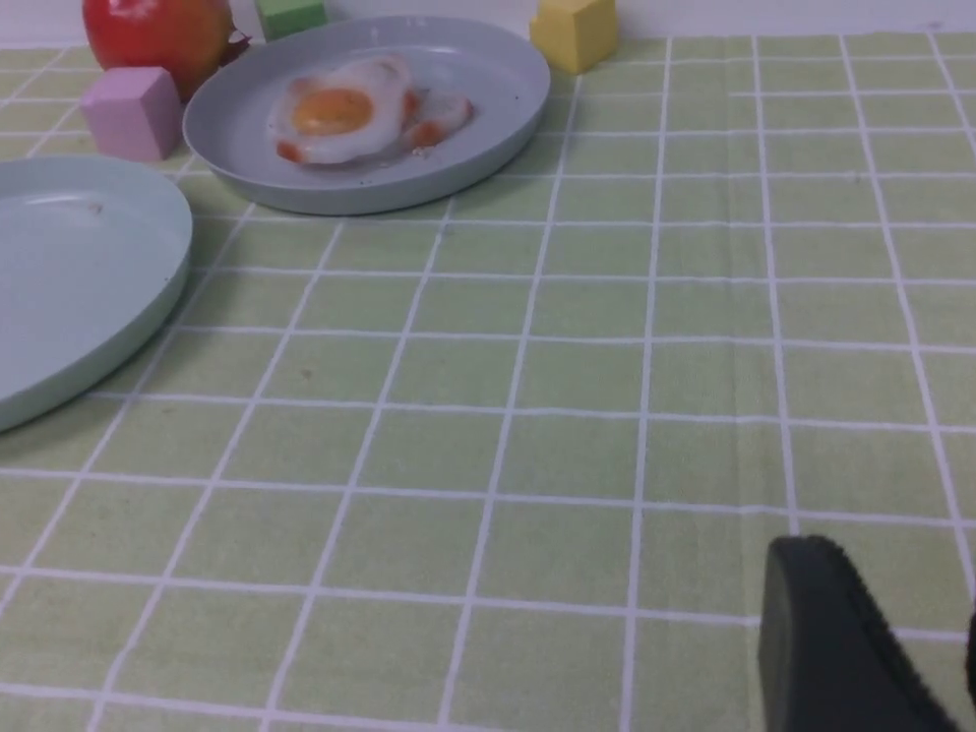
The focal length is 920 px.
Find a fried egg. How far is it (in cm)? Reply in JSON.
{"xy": [346, 108], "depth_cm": 46.3}
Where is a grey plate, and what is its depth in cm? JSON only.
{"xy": [472, 59], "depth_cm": 52.1}
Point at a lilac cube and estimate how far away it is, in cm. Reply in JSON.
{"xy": [129, 100], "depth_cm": 46.0}
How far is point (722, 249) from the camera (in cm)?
38.9
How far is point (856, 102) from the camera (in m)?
0.470
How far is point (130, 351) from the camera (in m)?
0.360
